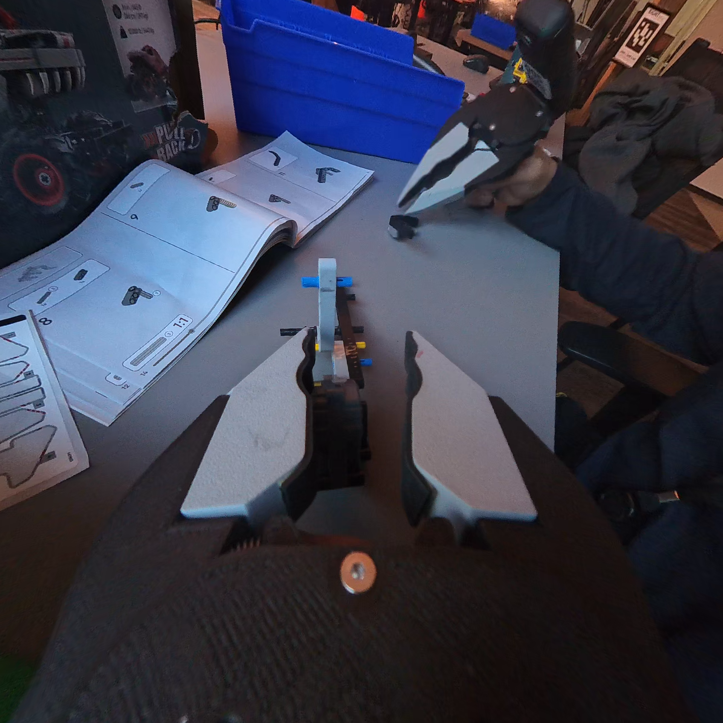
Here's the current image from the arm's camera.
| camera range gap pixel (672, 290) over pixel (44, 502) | 24.9 centimeters |
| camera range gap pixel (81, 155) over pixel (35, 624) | 9.0 centimeters |
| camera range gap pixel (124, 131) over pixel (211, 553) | 16.5 centimeters |
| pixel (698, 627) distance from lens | 19.3 centimeters |
